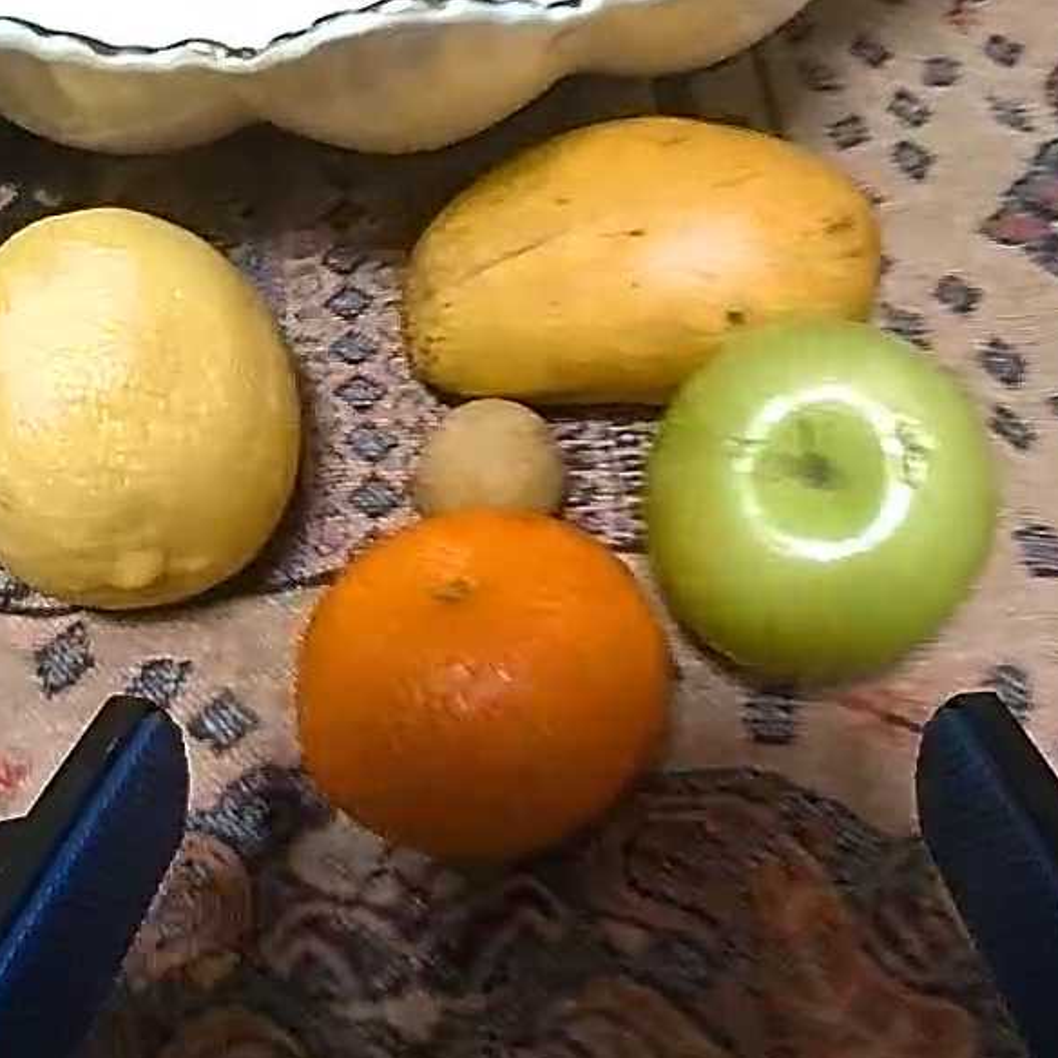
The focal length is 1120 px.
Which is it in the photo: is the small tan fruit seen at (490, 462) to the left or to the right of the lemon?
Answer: right
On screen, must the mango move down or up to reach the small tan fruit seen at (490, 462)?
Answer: down
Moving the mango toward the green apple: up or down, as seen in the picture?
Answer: down
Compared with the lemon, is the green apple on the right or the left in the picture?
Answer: right
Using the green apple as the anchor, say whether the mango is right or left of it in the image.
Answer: left
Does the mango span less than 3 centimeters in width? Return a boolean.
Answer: false
